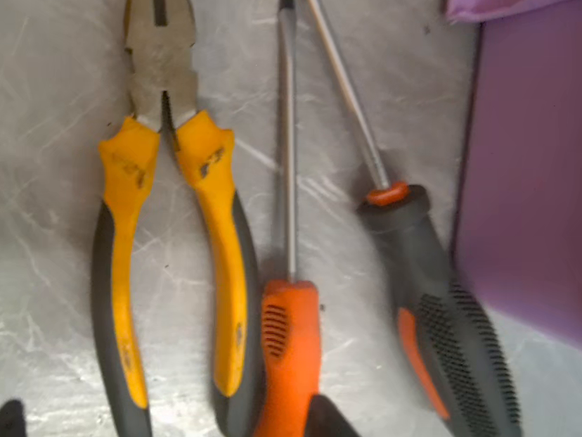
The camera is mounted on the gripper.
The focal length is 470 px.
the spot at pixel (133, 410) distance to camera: 157 millimeters
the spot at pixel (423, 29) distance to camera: 203 millimeters
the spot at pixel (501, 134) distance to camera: 197 millimeters
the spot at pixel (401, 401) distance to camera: 219 millimeters
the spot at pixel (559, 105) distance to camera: 174 millimeters
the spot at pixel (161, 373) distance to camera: 176 millimeters
